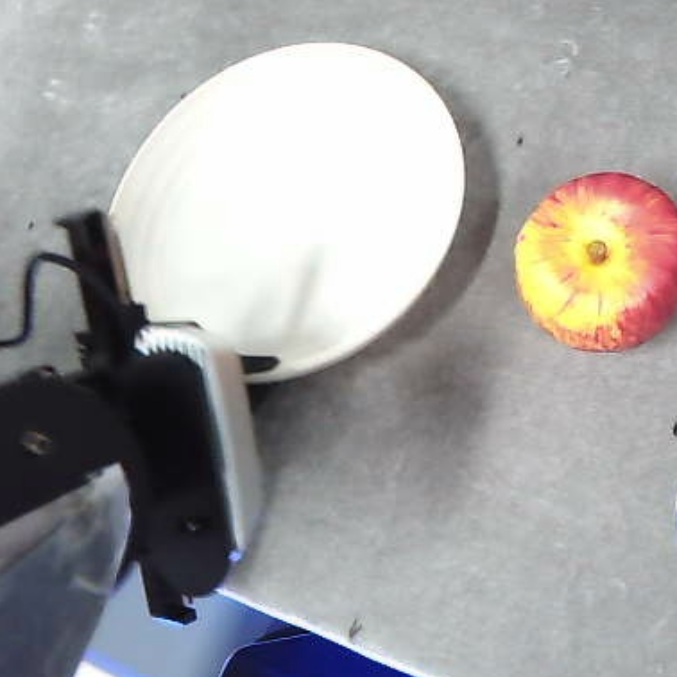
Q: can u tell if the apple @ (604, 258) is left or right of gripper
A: right
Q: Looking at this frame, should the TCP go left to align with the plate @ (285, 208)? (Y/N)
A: Y
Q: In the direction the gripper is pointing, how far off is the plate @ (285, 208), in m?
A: 0.323 meters
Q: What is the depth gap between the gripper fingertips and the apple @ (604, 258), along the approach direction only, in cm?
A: 18.8 centimeters
